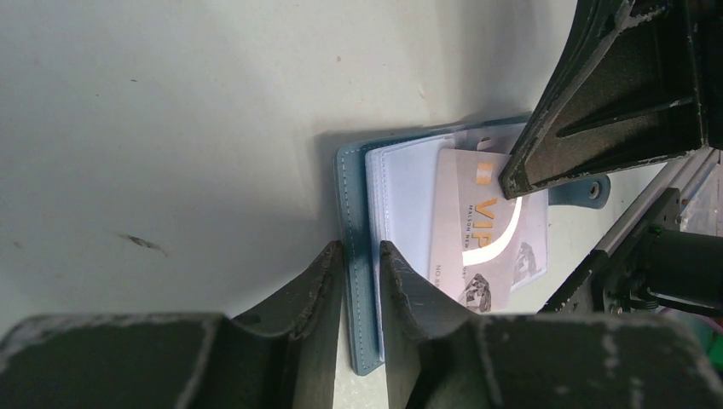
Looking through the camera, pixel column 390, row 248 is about 0.132 metres away.
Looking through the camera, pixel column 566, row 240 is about 0.277 metres away.
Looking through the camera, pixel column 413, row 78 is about 0.169 metres away.
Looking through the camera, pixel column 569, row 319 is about 0.033 metres away.
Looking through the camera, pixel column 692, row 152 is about 0.155 metres away.
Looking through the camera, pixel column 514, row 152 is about 0.183 metres away.
